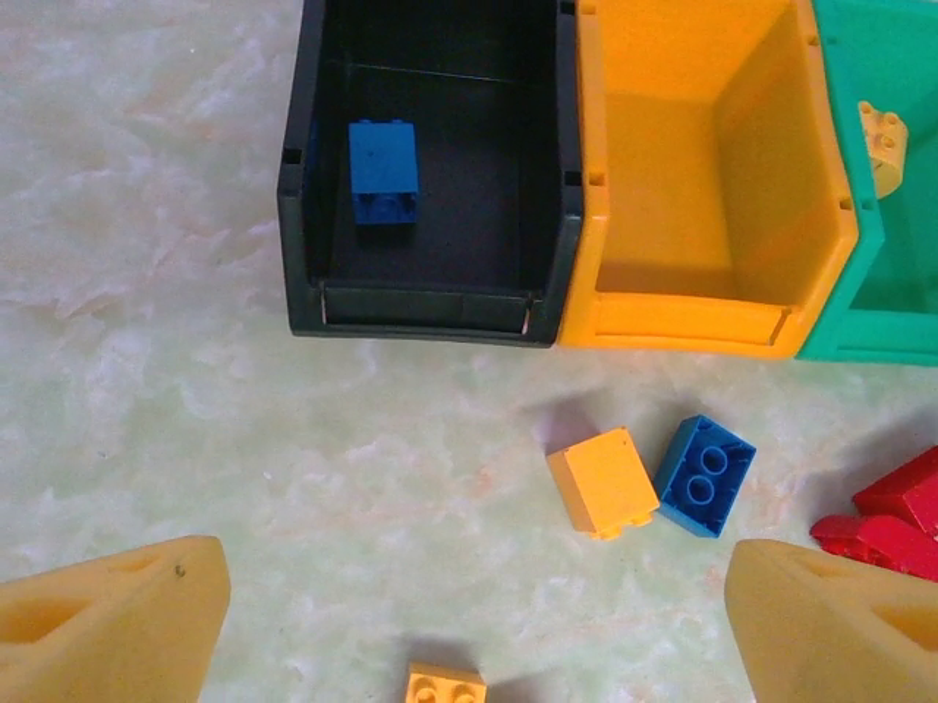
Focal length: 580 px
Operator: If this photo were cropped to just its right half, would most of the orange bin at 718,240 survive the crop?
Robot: Yes.
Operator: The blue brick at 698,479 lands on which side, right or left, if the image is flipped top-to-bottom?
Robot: Right.
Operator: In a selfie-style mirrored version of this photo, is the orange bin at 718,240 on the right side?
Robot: No.
